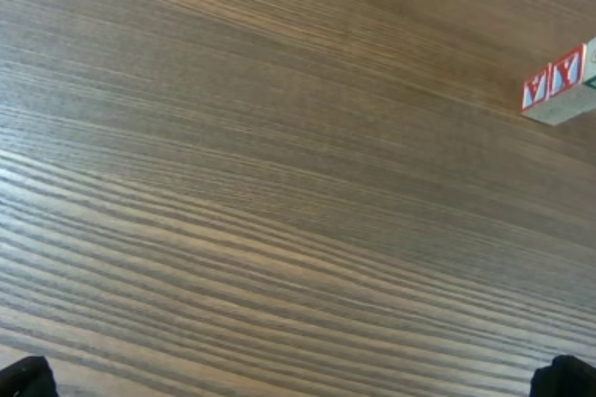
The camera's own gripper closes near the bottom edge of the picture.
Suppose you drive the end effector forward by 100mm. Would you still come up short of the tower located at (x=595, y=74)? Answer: yes
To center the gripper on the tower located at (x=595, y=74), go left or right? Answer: right
